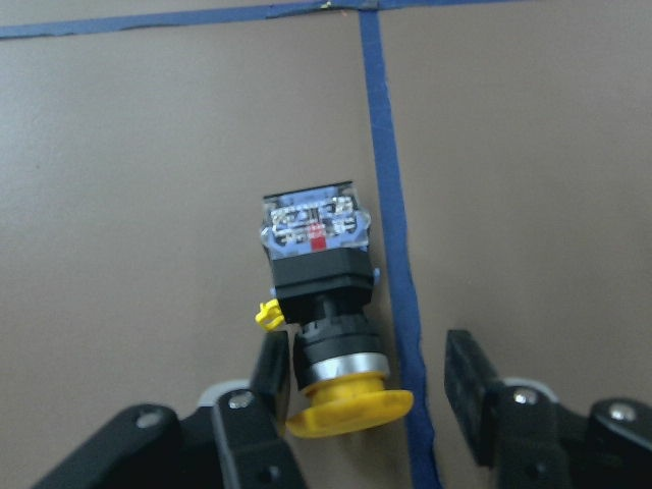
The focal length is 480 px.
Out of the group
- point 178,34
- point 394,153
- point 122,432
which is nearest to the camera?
point 122,432

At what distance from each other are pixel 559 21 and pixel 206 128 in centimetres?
17.8

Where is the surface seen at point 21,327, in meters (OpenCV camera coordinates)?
(-0.117, 0.032, 0.178)

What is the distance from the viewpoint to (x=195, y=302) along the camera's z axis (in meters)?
0.180

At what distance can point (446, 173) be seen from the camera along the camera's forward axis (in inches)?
7.85

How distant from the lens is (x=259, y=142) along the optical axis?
0.684ft

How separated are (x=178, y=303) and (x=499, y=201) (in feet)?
0.436

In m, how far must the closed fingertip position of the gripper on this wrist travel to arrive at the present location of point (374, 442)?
0.028

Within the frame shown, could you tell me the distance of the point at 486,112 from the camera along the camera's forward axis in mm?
211

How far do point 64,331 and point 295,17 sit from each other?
177 millimetres

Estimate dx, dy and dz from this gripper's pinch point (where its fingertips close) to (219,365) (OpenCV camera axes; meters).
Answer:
(-0.053, 0.005, 0.012)

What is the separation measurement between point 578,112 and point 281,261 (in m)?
0.151

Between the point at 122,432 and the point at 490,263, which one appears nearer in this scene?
the point at 122,432

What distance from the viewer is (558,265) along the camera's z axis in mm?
182

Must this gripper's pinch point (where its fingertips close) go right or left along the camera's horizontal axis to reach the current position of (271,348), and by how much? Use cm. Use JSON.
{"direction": "left", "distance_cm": 3.0}

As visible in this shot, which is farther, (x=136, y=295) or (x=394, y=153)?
(x=394, y=153)

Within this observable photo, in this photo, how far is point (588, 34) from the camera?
0.749 feet

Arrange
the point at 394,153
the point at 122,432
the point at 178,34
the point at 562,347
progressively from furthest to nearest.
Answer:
the point at 178,34 → the point at 394,153 → the point at 562,347 → the point at 122,432

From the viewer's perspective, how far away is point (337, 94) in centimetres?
21.8

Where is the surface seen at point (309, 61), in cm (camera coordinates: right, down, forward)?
(-1.2, -8.6, 22.6)

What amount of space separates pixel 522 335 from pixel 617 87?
5.04 inches

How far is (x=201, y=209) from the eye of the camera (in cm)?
19.6

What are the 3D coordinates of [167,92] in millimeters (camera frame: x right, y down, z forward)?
(-77, -70, 220)

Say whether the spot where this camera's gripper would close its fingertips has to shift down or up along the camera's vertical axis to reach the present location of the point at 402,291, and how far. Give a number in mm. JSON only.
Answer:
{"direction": "up", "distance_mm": 20}

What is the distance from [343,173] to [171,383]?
0.345 feet

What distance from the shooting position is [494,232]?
0.188 m

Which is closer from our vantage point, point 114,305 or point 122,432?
point 122,432
